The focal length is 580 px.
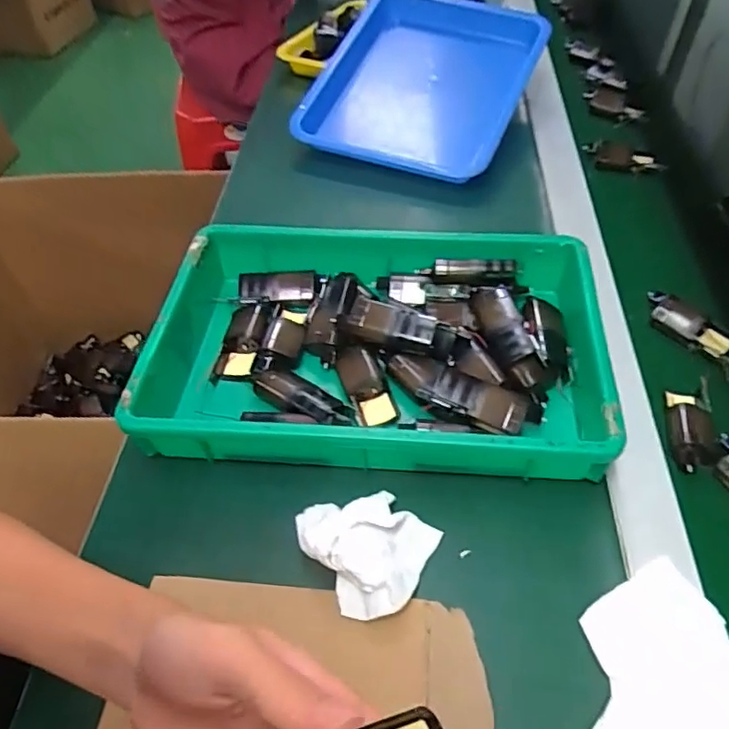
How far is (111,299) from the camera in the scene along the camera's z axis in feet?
3.69

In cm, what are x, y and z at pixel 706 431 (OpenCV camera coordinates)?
(28.8, 5.7, 47.2)

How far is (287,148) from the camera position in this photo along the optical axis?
775 millimetres

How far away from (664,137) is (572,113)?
0.499 ft

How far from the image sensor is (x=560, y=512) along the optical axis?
1.385 ft

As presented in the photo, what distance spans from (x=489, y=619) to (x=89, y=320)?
41.06 inches

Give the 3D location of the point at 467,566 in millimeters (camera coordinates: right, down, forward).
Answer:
(74, 146, 402)

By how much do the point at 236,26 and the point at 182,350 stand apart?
1.07 metres

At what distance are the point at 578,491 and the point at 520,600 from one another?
0.326 ft

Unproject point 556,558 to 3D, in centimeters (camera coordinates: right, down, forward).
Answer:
(13.8, 14.0, 39.9)

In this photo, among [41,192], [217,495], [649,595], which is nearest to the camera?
[649,595]

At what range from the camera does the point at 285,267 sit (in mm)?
605

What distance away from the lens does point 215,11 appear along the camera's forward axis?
1292mm

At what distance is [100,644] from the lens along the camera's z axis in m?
0.26

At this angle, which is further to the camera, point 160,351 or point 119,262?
point 119,262

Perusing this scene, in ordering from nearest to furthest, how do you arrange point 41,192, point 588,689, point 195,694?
point 195,694
point 588,689
point 41,192

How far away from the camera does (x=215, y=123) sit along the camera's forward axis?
146.3 cm

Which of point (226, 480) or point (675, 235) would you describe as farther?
point (675, 235)

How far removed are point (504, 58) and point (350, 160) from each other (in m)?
0.31

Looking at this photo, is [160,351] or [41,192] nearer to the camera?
[160,351]

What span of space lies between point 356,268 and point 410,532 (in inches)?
11.19

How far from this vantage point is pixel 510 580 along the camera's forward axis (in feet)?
1.29

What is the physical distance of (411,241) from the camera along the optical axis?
0.56 m
